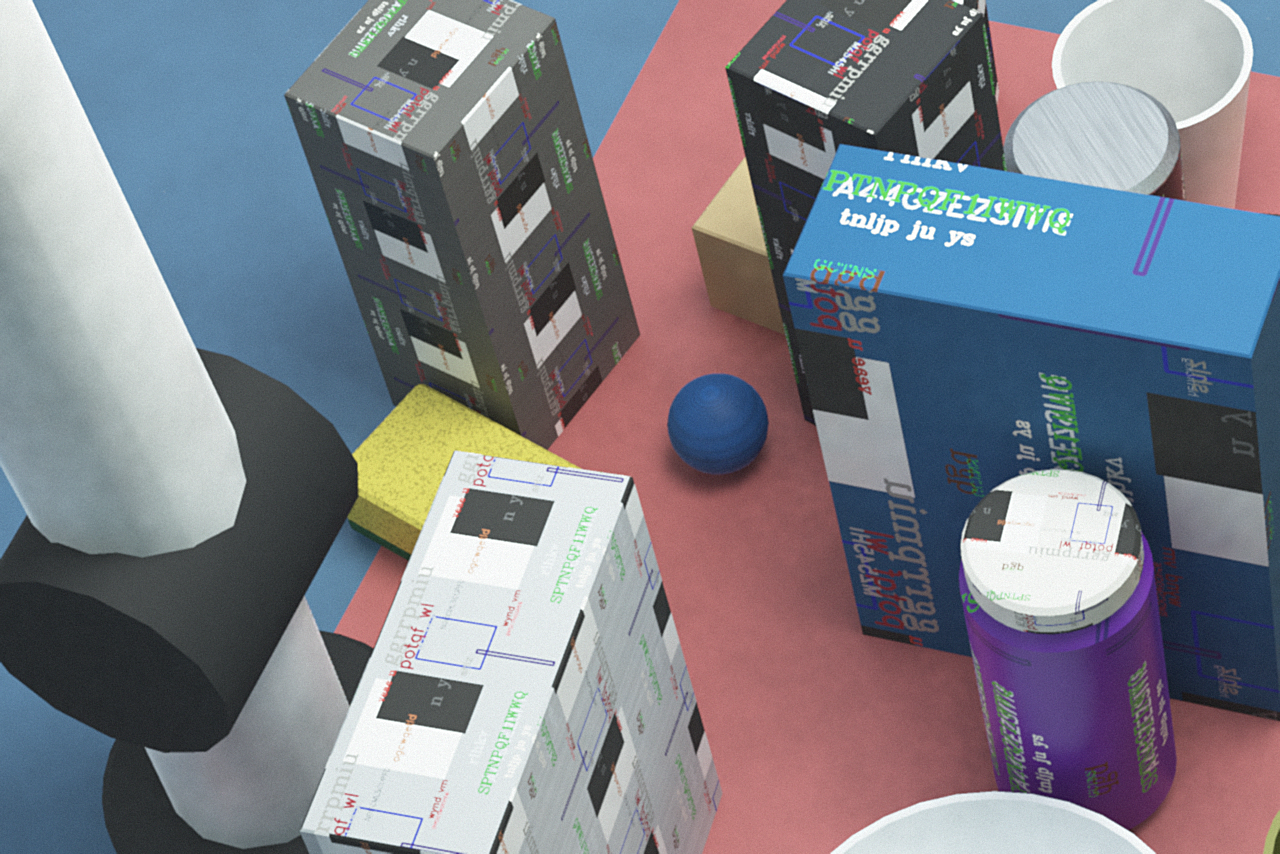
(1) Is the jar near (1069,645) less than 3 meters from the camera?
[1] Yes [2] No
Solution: 1
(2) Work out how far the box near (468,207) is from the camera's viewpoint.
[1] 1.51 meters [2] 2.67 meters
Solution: 1
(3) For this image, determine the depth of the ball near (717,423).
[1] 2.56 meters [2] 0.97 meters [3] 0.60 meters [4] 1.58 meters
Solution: 4
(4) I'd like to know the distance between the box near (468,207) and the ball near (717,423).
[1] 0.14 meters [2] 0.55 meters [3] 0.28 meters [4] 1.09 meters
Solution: 1
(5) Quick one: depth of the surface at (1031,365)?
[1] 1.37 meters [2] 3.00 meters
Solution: 1
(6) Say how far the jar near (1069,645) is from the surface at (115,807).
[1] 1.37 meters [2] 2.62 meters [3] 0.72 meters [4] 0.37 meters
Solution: 4
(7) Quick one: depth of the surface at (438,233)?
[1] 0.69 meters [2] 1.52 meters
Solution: 2
